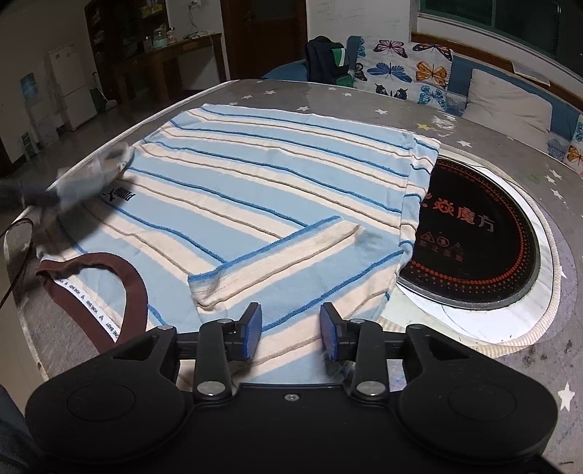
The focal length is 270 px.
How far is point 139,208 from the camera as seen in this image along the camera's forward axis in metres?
0.266

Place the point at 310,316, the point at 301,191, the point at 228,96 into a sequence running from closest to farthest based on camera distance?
the point at 310,316 < the point at 301,191 < the point at 228,96

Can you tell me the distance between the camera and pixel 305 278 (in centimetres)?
20.0

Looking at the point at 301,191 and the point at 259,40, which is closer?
the point at 301,191

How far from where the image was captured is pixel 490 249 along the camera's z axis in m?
0.217

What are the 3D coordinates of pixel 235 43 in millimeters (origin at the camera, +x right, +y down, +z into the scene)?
(-543, -1909, 2027)

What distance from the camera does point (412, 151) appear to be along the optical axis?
32.4cm

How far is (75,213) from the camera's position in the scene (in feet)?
0.889

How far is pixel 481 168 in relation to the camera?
0.319m

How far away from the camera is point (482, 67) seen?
1.137m

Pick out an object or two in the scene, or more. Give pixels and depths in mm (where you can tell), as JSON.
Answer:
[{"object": "grey star-patterned table cover", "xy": [328, 98], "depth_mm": 496}, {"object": "cable", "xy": [31, 237]}, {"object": "dark backpack", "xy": [328, 62], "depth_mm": 1173}, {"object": "round black induction hob", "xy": [474, 233], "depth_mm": 231}, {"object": "pale pillow", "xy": [510, 106]}, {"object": "brown collar", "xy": [131, 288], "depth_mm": 192}]

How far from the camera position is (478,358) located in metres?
0.062

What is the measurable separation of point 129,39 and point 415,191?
453.5 cm

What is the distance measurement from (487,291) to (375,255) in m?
0.107

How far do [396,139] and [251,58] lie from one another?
8.615 feet

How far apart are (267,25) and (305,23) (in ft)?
1.910

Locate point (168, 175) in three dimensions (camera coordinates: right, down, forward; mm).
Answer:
(-152, -85, 304)

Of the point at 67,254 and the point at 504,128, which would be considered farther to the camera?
the point at 504,128
